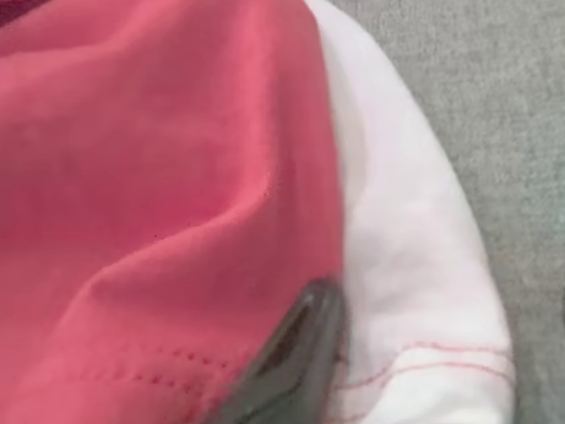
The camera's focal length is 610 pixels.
(1) Of the two, the surface at (451, 103) and the surface at (145, 321), which one is farther back?
[A] the surface at (451, 103)
[B] the surface at (145, 321)
Solution: [A] the surface at (451, 103)
(2) Of the two, the surface at (443, 326) and the surface at (97, 202), which one is farther back?
[A] the surface at (443, 326)
[B] the surface at (97, 202)
Solution: [B] the surface at (97, 202)
(3) What distance is the surface at (218, 134) from the camera at?
[A] 7.2 cm
[B] 11.2 cm
[C] 4.7 cm
Solution: [B] 11.2 cm
(4) Give the depth of the surface at (1, 406) relative to the camera.
[A] 10.8 cm
[B] 5.2 cm
Solution: [A] 10.8 cm
(5) The surface at (455, 94) — depth?
[A] 30.1 cm
[B] 12.4 cm
[C] 19.3 cm
[D] 47.0 cm
Solution: [B] 12.4 cm
